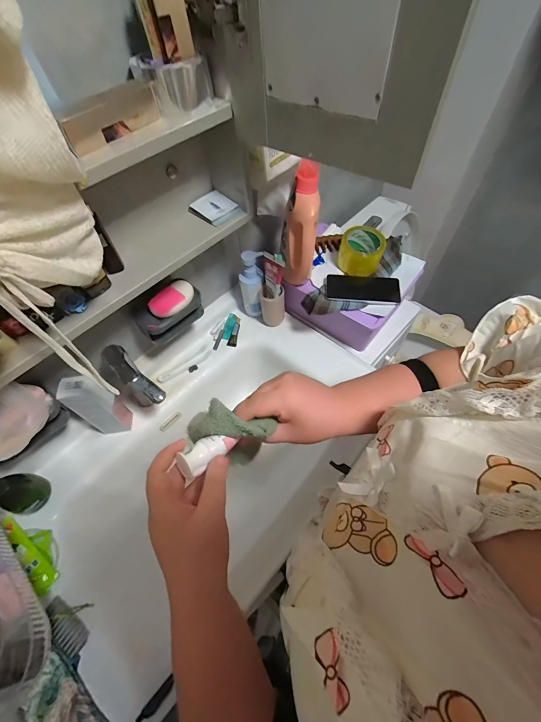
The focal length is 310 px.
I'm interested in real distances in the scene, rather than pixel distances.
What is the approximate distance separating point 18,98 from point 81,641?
0.680 m

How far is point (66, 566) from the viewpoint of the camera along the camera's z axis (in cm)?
54.3

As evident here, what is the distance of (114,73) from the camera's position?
39.1 cm

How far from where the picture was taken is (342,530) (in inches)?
9.17

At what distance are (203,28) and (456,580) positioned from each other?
60.9 cm

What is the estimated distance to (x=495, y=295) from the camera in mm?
1563

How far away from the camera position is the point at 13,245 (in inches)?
11.53

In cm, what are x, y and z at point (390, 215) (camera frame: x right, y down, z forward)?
(39.7, -48.1, 102.5)

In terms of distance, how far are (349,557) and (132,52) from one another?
0.624 m

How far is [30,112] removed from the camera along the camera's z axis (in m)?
0.241

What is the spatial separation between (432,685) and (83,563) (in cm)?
62.6

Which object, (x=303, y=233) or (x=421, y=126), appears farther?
(x=303, y=233)

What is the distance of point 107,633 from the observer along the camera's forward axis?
19.75 inches

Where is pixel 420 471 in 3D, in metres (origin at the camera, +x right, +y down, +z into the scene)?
(0.104, 0.077, 0.214)

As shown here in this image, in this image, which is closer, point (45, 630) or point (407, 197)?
point (45, 630)

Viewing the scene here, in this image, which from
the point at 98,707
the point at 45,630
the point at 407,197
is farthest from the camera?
the point at 407,197

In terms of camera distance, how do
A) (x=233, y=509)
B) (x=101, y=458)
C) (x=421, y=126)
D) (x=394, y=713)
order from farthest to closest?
1. (x=233, y=509)
2. (x=101, y=458)
3. (x=421, y=126)
4. (x=394, y=713)

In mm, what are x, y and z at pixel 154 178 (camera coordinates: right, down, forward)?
(-189, -297, 502)

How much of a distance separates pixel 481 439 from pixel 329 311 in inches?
19.41

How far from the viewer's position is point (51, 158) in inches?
10.32

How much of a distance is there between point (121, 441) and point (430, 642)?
674 millimetres

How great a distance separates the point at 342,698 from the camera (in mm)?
166

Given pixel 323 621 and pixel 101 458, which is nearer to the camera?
pixel 323 621
